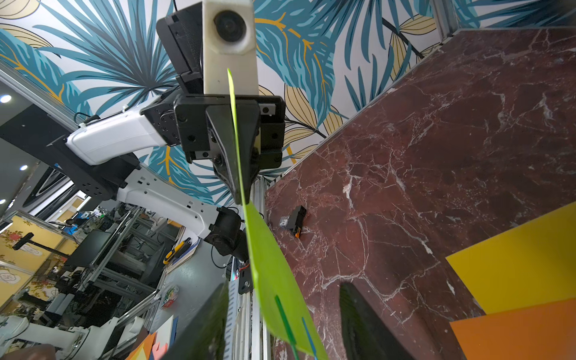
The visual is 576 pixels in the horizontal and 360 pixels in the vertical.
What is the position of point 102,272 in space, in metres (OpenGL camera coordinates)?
(-1.584, -0.776, -1.768)

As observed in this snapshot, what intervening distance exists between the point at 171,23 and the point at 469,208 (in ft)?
1.427

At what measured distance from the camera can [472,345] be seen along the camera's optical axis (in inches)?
8.61

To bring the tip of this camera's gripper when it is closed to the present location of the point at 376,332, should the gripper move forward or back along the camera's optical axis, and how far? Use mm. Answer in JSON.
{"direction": "back", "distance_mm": 30}

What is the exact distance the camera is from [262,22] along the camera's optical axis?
0.550 metres

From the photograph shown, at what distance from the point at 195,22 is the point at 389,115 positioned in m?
0.486

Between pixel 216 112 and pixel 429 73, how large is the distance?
594 millimetres

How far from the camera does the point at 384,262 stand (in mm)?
326

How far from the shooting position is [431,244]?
29.9cm

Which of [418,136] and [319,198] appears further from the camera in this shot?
[319,198]

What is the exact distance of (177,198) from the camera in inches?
17.43

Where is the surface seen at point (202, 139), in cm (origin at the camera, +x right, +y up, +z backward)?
(-7.6, 3.3, -19.0)

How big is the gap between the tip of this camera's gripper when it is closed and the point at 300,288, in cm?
34.5

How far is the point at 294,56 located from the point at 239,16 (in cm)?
52.3

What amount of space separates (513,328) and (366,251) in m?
0.176

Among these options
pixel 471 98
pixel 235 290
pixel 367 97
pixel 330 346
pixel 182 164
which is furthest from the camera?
pixel 182 164

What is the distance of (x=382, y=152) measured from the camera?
0.468 metres

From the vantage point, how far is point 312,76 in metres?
0.634

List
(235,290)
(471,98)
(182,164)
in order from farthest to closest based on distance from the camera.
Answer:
(182,164), (235,290), (471,98)

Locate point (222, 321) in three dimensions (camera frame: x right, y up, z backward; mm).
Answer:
(-25, -56, -84)

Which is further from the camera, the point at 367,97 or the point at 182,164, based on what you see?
the point at 182,164

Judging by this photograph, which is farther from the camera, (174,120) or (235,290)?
(235,290)

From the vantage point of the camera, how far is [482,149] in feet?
1.072

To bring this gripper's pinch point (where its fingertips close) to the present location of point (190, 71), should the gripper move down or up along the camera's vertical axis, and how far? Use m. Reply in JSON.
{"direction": "up", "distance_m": 0.164}

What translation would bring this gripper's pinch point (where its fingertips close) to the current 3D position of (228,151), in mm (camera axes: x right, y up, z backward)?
(-40, 68, -49)

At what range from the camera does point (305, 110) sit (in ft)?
2.264

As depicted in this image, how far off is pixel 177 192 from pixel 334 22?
591mm
